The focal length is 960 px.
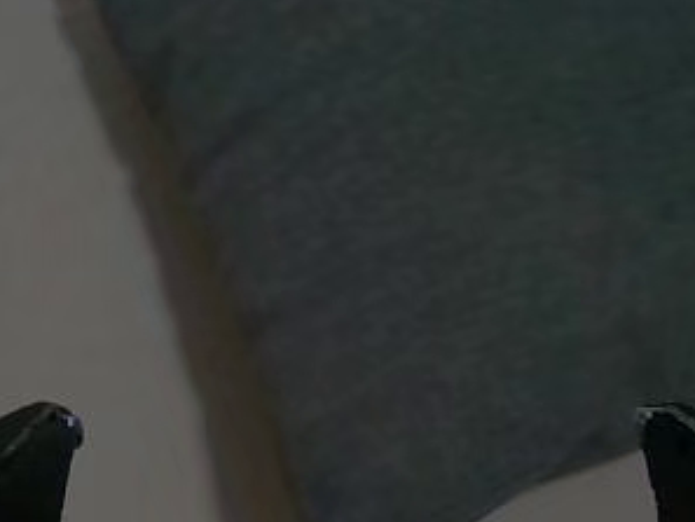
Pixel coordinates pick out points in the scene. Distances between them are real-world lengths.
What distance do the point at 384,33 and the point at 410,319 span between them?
0.100m

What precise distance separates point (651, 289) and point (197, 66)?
163mm

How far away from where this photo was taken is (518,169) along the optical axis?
291mm

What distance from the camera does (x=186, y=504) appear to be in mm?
332

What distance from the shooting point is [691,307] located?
271mm

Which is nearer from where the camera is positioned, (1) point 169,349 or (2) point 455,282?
(2) point 455,282

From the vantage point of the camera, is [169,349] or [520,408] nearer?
[520,408]

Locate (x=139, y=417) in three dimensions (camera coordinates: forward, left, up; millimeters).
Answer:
(348, 78, -59)

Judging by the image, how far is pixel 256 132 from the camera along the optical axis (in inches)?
12.37

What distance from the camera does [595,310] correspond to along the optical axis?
27.1cm

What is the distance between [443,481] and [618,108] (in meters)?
0.124

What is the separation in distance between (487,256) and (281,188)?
69mm

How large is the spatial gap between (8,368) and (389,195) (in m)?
0.170

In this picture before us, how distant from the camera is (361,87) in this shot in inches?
12.30

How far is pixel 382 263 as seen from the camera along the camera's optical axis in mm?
285

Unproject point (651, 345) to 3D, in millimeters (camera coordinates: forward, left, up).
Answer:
(268, -84, -24)

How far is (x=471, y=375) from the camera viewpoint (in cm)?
26.8

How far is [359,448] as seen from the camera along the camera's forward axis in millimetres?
265

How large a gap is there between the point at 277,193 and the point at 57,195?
13.7 centimetres

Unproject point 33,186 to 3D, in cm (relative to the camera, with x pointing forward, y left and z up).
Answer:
(40.0, 13.3, 3.2)

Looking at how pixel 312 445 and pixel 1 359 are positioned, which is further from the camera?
pixel 1 359
